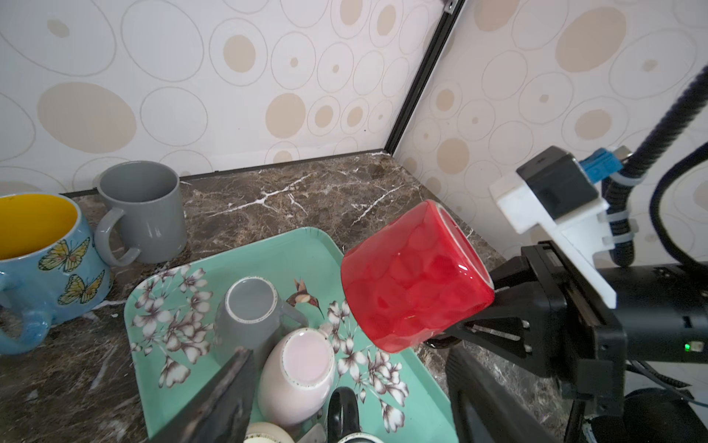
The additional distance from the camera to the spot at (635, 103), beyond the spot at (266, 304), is 22.1cm.
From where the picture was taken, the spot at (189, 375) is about 28.5cm away.
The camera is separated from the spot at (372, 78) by 67.5cm.
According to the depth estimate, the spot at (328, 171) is 66.2cm from the camera.
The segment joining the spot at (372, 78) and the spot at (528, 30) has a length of 37.2cm.
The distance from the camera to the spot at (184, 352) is 29.8cm.
